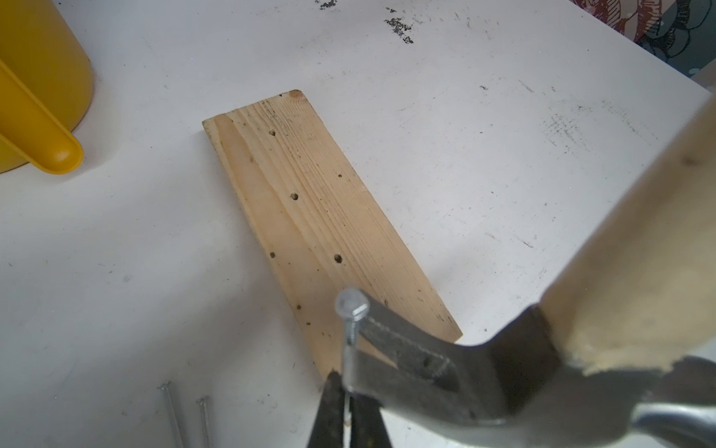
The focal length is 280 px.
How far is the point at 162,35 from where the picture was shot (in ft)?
0.936

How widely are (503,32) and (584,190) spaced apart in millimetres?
228

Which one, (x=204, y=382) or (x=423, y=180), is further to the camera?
(x=423, y=180)

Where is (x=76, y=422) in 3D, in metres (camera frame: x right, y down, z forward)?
(-0.154, 0.102, 0.150)

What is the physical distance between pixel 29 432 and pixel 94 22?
0.338 meters

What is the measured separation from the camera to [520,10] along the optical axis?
40.8 centimetres

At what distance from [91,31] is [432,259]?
0.386m

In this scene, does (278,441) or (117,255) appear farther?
(117,255)

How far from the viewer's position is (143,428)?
154 millimetres

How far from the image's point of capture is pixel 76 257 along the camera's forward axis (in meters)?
0.184

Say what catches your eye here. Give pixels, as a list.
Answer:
- nail (349,343)

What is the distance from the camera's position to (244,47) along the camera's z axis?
0.971ft

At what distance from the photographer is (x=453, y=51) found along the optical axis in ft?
1.132

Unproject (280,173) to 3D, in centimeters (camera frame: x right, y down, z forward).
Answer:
(-5.2, -3.2, 19.0)

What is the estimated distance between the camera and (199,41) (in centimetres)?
28.9

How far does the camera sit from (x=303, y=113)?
216mm

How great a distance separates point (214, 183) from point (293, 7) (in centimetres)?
24.2

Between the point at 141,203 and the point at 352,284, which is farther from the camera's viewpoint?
the point at 141,203
